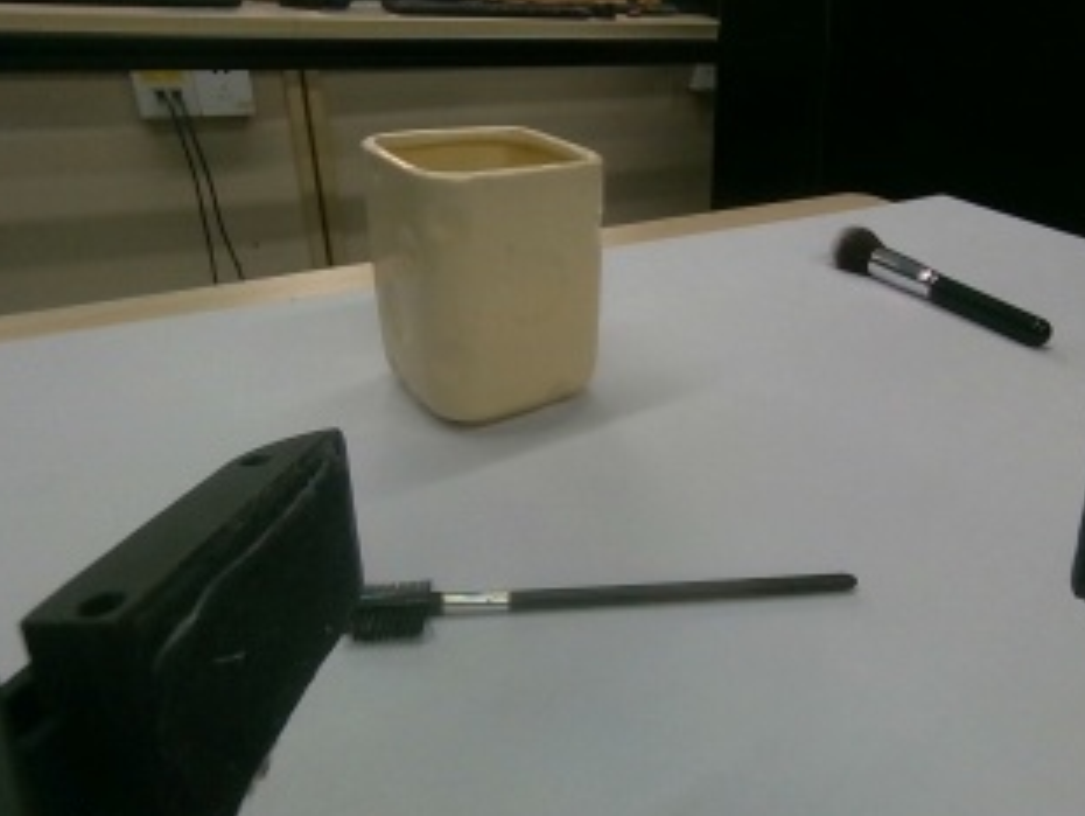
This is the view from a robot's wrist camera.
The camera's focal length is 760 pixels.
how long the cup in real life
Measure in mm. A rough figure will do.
135 millimetres.
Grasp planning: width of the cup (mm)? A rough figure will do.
The cup: about 92 millimetres.
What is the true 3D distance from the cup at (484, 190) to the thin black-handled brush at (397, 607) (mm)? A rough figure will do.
It's about 147 millimetres.
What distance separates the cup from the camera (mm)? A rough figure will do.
275 millimetres, roughly.
